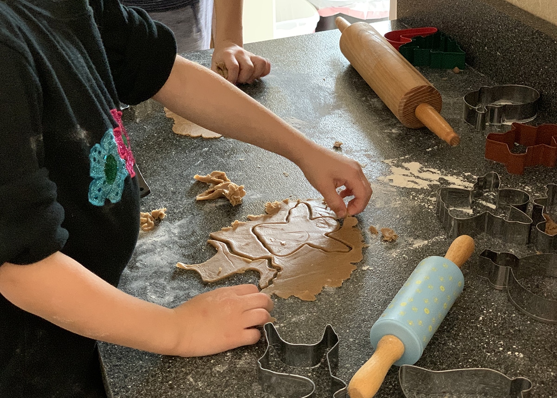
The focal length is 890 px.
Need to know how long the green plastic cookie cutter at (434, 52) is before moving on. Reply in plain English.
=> around 9.8 centimeters
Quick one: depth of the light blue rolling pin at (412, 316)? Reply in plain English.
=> It's 79.9 centimeters away.
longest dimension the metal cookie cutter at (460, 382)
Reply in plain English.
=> I'd put the metal cookie cutter at (460, 382) at 11.5 centimeters.
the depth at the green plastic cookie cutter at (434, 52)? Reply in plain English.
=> Close to 129.1 centimeters.
